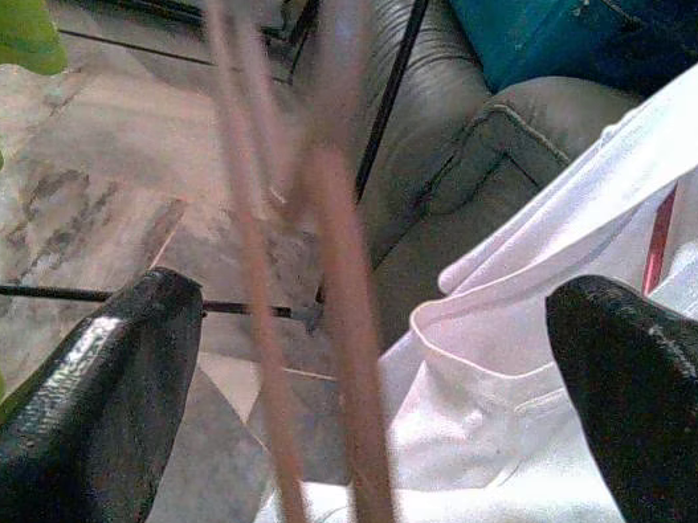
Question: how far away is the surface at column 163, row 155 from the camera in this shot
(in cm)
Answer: 102.2 cm.

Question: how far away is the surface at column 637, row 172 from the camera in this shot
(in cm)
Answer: 35.9 cm.

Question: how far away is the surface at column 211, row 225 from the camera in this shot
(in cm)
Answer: 98.4 cm.

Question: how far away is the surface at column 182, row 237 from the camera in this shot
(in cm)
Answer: 94.9 cm.

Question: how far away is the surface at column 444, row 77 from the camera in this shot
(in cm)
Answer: 75.9 cm.

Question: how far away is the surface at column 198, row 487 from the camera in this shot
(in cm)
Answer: 74.9 cm.

